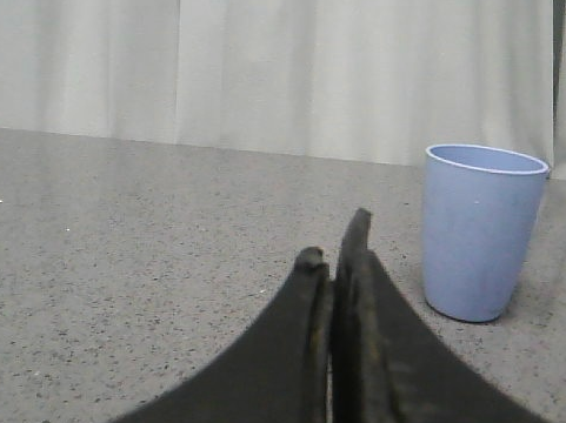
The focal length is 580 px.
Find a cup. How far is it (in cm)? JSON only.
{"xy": [481, 190], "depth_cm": 34.7}
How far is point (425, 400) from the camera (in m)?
0.067
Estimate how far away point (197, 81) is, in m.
0.775
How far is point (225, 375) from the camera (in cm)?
7.1
